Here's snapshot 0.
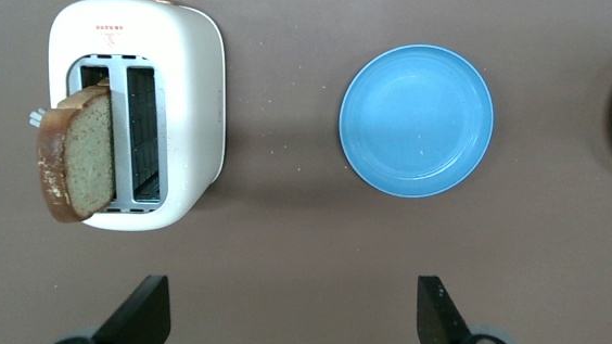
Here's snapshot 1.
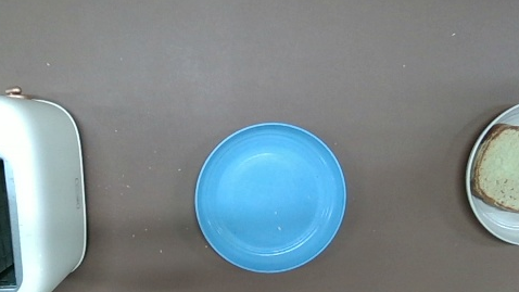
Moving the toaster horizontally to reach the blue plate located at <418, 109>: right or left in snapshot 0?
right

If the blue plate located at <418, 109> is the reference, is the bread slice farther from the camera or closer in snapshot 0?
closer

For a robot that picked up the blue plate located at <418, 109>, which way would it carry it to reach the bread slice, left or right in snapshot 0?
left

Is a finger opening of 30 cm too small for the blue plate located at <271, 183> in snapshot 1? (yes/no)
No.

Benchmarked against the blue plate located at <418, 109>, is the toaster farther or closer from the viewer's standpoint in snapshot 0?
closer

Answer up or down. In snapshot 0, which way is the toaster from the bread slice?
up

